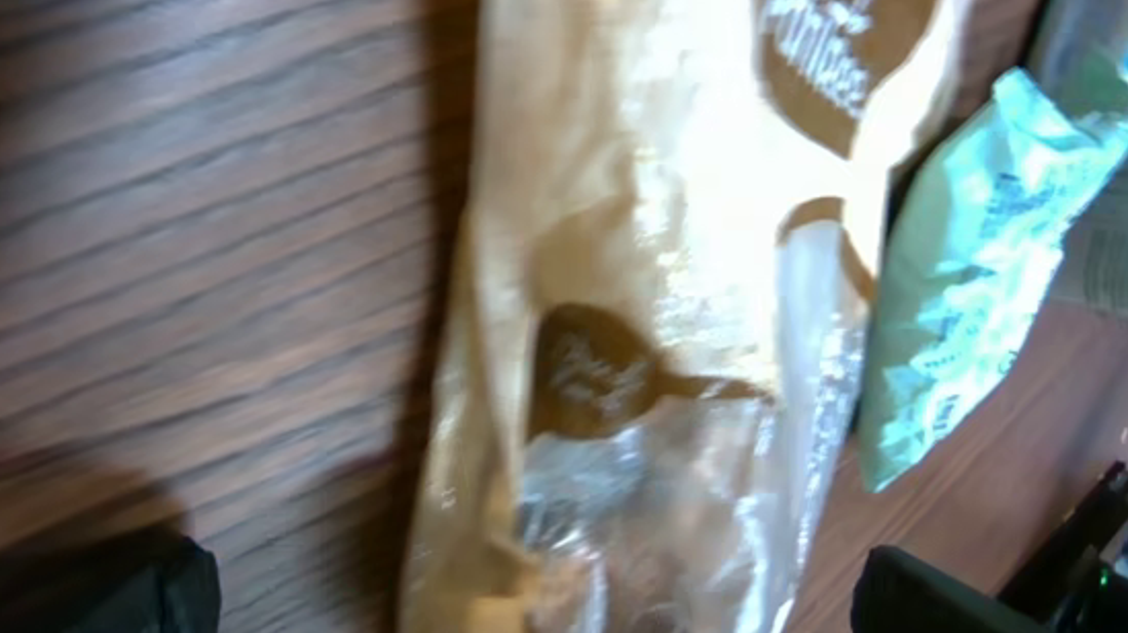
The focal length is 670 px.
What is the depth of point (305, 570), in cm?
11.1
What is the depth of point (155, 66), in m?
0.07
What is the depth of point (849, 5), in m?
0.12
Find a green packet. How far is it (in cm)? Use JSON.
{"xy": [1009, 179], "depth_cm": 15.9}
